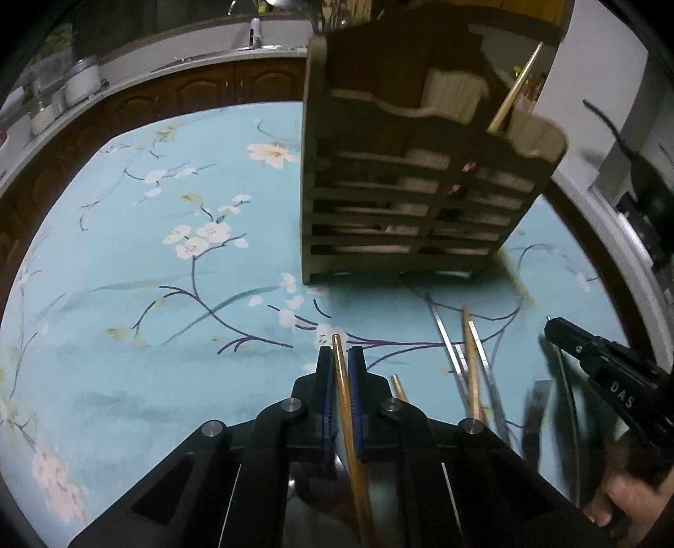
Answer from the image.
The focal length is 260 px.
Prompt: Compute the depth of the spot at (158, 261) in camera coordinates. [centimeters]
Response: 16.6 centimetres

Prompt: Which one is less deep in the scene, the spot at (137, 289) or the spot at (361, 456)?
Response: The spot at (361, 456)

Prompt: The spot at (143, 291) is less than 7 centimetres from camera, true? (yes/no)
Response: No

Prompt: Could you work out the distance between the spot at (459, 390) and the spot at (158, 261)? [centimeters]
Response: 22.2 centimetres

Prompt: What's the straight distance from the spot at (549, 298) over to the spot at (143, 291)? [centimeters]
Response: 33.9 centimetres

